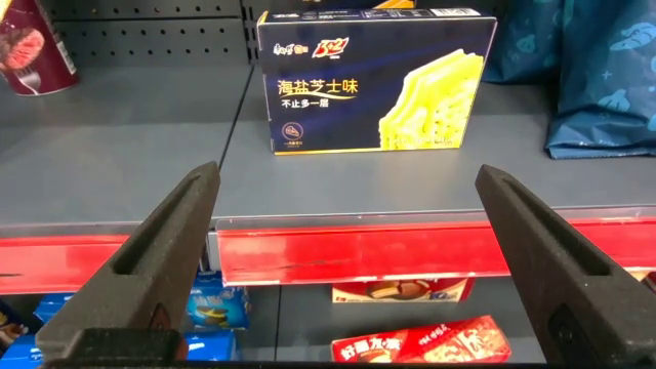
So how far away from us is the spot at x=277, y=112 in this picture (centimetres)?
26.7 cm

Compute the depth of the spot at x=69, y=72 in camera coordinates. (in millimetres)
396 mm

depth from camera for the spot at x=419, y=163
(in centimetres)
28.1 cm

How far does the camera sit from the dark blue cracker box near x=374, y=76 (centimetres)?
25.2 cm

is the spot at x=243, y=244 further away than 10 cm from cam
Yes

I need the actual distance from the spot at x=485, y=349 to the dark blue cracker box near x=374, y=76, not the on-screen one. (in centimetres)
41.6 cm

